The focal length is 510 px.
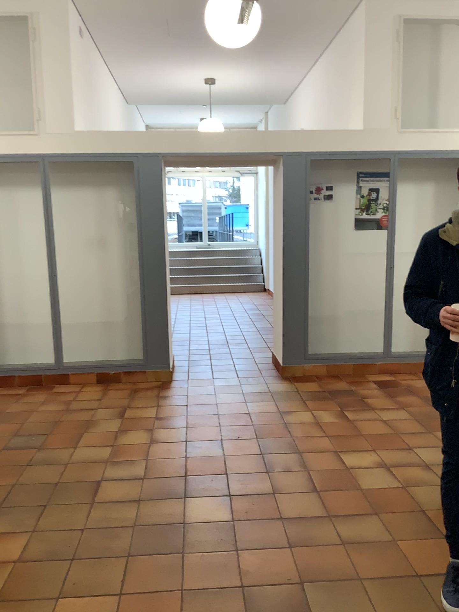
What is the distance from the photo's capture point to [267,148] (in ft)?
15.8

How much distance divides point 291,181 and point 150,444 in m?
2.83

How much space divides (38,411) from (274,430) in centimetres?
195

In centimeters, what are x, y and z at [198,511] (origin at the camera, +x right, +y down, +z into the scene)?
(-16, 112, 269)

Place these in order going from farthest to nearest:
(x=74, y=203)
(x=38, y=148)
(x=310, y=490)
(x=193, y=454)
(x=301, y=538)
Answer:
(x=74, y=203) > (x=38, y=148) > (x=193, y=454) > (x=310, y=490) > (x=301, y=538)

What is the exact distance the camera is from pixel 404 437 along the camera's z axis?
3559 mm

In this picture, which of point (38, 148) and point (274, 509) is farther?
point (38, 148)

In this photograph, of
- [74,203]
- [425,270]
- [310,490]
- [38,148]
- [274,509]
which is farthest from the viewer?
[74,203]

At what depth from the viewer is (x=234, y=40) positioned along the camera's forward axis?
10.9 feet

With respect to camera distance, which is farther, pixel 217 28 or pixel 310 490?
pixel 217 28

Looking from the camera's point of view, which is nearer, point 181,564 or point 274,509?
point 181,564

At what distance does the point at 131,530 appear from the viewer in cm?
252

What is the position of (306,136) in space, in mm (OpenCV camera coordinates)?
(746, -1569, 4891)

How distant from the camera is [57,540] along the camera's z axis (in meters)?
2.45

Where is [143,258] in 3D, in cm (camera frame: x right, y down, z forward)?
(-82, -39, 488)

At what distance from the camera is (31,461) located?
10.8 feet

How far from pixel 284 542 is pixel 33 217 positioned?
3716mm

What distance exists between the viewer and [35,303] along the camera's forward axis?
496 centimetres

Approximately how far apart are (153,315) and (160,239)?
29.4 inches

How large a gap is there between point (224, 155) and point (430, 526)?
362 cm

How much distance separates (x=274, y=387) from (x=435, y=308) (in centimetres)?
262

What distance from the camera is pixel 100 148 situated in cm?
464

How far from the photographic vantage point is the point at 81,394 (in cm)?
459
